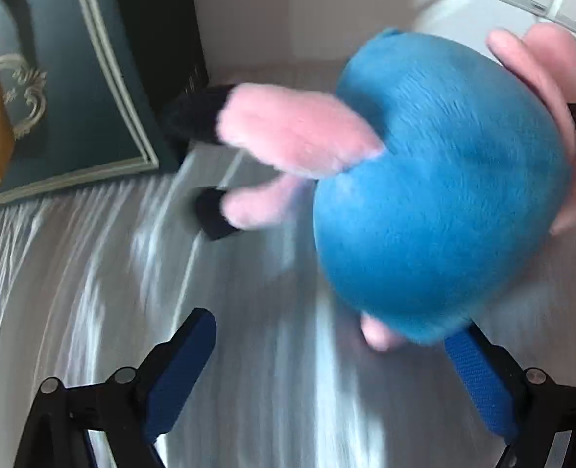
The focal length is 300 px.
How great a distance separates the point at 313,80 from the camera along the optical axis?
8.09 inches

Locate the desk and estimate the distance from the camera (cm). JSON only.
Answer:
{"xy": [83, 315], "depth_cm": 12.3}

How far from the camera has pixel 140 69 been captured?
126 mm

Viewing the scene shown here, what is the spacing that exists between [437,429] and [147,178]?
7.57 inches

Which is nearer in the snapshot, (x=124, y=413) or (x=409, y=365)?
(x=124, y=413)

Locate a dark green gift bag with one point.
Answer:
[34,60]

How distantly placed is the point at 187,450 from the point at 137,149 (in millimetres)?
163

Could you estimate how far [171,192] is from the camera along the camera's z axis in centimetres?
15.6

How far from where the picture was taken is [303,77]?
20.8cm

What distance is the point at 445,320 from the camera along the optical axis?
7.8 centimetres

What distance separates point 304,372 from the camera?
0.11 meters

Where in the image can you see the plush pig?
[436, 202]

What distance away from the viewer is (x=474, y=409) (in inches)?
3.58

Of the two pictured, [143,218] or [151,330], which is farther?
[143,218]

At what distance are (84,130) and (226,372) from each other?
0.16 m

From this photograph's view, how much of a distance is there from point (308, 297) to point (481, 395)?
78mm

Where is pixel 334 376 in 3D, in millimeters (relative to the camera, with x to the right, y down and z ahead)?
(17, 55, 106)

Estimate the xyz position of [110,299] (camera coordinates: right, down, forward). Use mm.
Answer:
(-88, 32, 127)

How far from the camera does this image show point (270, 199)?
10.9 centimetres
